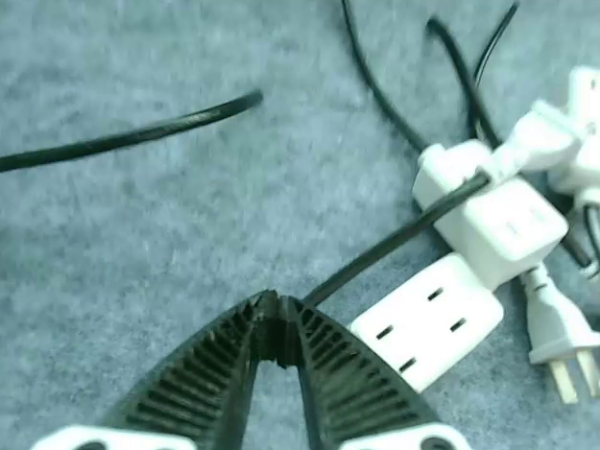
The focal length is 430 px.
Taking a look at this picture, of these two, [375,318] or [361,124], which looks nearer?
[375,318]

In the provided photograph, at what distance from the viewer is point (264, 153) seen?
168 mm

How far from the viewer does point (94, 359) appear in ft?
0.46

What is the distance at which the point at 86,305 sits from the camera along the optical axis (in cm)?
14.6

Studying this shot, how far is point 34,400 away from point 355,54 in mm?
173

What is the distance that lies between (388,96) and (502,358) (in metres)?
0.11

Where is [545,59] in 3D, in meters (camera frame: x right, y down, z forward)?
(0.107, -0.072, 0.187)

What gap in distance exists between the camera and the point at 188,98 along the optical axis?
174 millimetres

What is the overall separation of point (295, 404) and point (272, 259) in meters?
0.05

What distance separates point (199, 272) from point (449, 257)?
8.6cm

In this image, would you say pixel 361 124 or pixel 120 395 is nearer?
pixel 120 395

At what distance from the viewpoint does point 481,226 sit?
0.14 meters

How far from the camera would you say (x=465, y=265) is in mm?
144

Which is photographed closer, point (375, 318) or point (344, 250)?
point (375, 318)

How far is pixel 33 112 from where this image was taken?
168 mm

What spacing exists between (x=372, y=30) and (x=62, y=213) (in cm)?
14.5

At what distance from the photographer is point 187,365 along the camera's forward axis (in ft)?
0.31

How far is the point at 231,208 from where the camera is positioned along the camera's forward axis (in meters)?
0.16

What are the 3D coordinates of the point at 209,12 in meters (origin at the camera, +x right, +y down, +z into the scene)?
(-0.039, -0.091, 0.188)

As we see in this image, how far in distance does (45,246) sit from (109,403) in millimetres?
58

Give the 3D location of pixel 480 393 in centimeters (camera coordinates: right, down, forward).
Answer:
(6.0, 5.7, 14.4)
